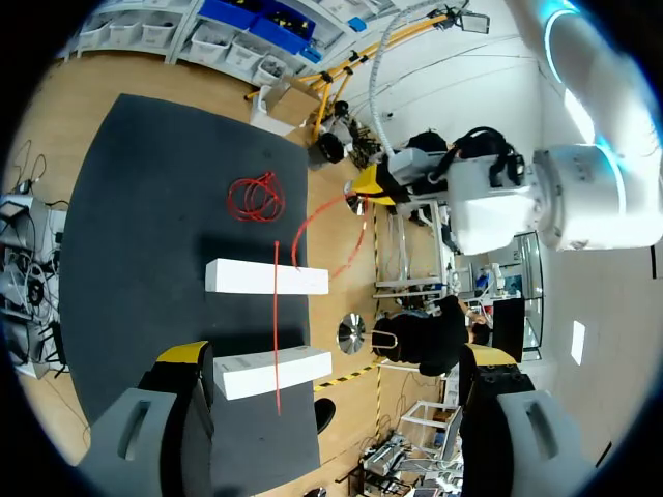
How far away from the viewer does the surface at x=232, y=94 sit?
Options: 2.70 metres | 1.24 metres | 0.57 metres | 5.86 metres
1.24 metres
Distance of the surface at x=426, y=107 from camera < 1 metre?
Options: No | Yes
No
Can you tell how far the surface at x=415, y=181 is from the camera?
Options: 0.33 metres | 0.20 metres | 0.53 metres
0.20 metres
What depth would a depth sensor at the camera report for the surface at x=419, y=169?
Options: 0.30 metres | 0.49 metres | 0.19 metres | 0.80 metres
0.19 metres
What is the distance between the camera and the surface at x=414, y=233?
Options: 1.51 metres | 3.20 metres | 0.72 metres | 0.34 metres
3.20 metres
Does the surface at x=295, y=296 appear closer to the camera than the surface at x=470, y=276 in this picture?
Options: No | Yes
Yes
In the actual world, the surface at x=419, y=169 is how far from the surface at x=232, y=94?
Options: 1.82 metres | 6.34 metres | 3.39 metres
1.82 metres
